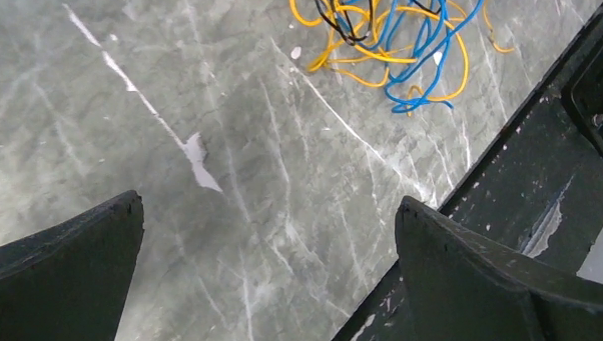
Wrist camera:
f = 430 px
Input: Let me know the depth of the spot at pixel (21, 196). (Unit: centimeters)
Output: 18.0 cm.
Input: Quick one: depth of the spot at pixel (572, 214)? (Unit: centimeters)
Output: Its depth is about 33.5 cm.
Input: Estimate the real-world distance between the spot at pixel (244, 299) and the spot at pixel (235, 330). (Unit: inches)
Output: It's about 0.6 in.
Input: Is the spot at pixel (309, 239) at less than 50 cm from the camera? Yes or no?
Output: Yes.
